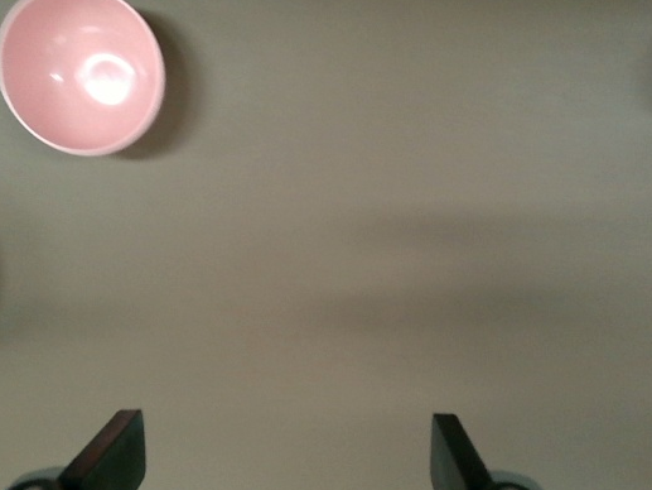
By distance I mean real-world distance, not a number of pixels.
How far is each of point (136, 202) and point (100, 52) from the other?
13.9 centimetres

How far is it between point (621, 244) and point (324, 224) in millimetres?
307

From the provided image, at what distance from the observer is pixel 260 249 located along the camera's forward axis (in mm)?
489

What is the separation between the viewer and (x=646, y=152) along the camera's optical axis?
0.482 m

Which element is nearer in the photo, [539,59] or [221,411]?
[539,59]

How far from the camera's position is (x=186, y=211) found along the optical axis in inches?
18.91

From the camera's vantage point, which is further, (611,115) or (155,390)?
(155,390)

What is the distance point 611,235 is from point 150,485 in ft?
1.852

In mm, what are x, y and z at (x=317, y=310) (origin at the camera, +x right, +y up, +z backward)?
(-9, -67, -502)

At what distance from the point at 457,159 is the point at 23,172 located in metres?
0.422

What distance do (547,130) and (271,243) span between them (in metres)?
0.292

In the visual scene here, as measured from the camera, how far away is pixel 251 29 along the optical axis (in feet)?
1.476

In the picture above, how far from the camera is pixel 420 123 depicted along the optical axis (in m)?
0.469

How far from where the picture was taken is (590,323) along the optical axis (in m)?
0.516

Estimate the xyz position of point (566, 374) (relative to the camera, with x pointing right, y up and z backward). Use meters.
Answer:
(0.262, -0.141, -0.527)

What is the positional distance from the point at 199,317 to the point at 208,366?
55 millimetres

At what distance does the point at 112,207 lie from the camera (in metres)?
0.478

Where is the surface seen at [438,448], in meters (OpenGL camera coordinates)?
(0.032, -0.059, -0.140)

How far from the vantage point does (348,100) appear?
463mm

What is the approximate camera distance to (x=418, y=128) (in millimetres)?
470

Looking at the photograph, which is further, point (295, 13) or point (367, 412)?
point (367, 412)
